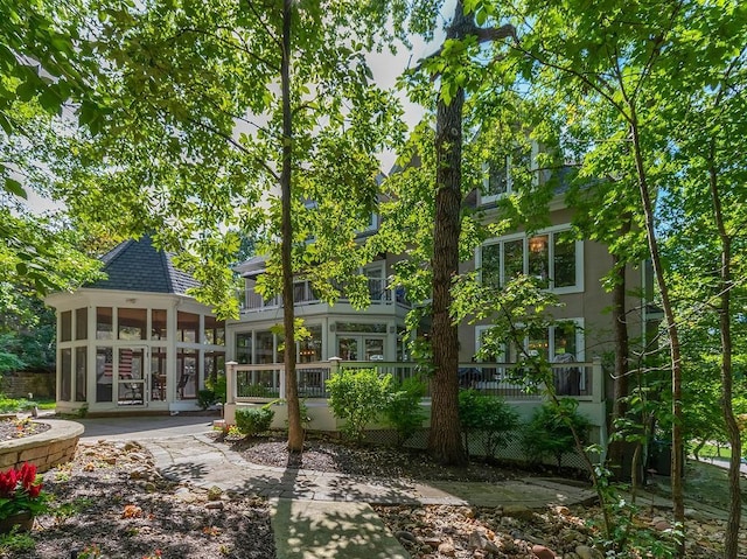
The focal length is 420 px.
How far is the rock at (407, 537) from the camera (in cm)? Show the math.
Edges: (395, 534), (416, 537)
Real size ~ 18.1 cm
Size in the image = sqrt((416 - 395)**2 + (537 - 534)**2) = 21 px
Depth = focal length * real size / size in the image = 420 * 18.1 / 21 = 362.0 cm
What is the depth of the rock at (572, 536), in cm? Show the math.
Edges: (557, 536), (586, 539)
Real size ~ 27.5 cm
Size in the image = sqrt((586 - 557)**2 + (539 - 536)**2) = 29 px
Depth = focal length * real size / size in the image = 420 * 27.5 / 29 = 398.3 cm
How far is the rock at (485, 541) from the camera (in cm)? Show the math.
Edges: (468, 538), (498, 548)
Real size ~ 26.5 cm
Size in the image = sqrt((498 - 468)**2 + (548 - 538)**2) = 32 px
Depth = focal length * real size / size in the image = 420 * 26.5 / 32 = 347.8 cm
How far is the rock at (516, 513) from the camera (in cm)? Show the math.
Edges: (502, 510), (533, 514)
Real size ~ 32.8 cm
Size in the image = sqrt((533 - 502)**2 + (514 - 510)**2) = 31 px
Depth = focal length * real size / size in the image = 420 * 32.8 / 31 = 444.4 cm
